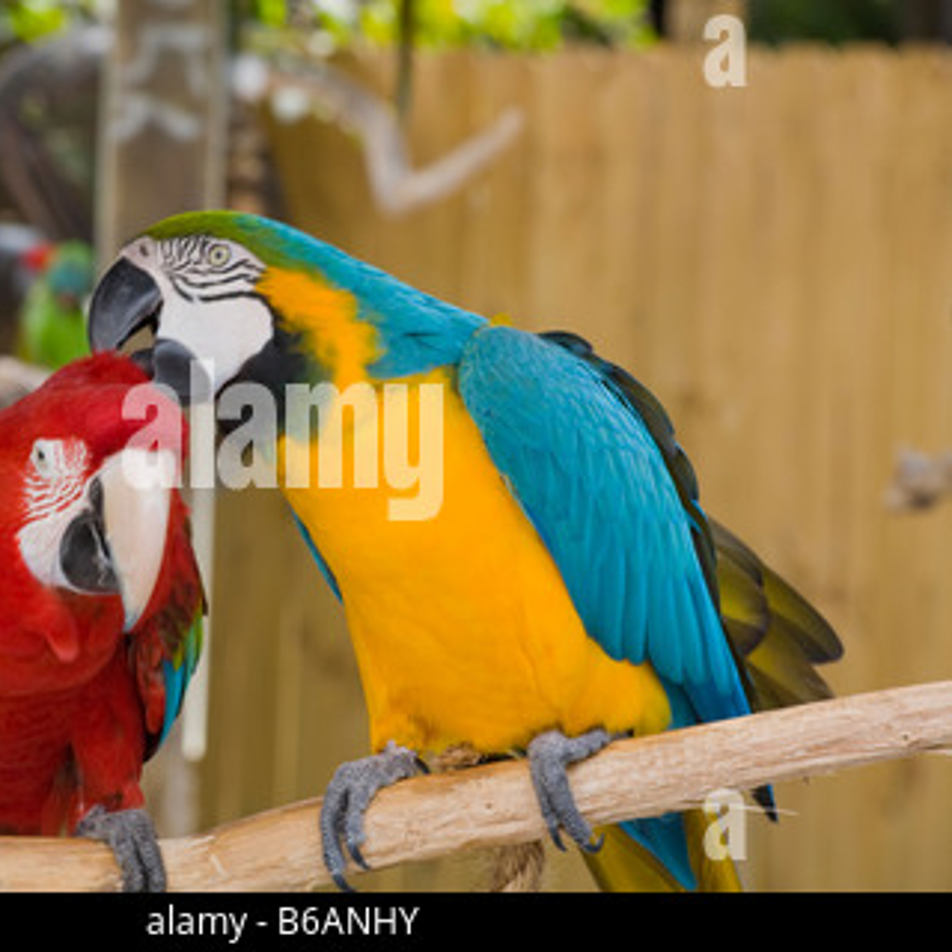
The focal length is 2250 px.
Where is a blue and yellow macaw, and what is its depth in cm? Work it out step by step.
Position in the image: (507, 534)
Edge pixels: (162, 224), (769, 807)
Size in the image = √((769 − 162)² + (807 − 224)²) = 842 px
Real size ≈ 42.0 cm
Depth = focal length × real size ÷ size in the image = 2250 × 42.0 ÷ 842 = 112.2 cm
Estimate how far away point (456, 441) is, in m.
1.11
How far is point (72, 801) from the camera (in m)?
1.23
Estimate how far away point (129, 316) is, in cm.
101.9
